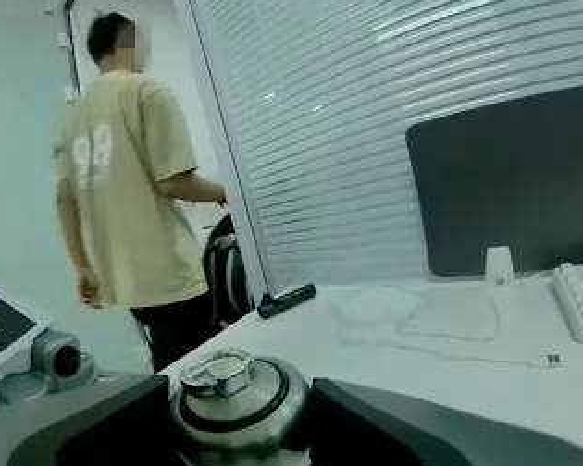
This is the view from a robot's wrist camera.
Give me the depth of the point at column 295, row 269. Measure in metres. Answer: 0.629 m.
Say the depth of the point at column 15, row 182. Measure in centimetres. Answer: 85.0 cm.
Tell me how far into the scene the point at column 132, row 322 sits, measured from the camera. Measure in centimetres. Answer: 121.6 cm.
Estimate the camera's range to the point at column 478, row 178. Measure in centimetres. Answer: 37.1 cm.
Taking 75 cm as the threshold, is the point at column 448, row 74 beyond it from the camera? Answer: No.
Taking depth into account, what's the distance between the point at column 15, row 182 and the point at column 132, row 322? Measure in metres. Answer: 0.873 m.
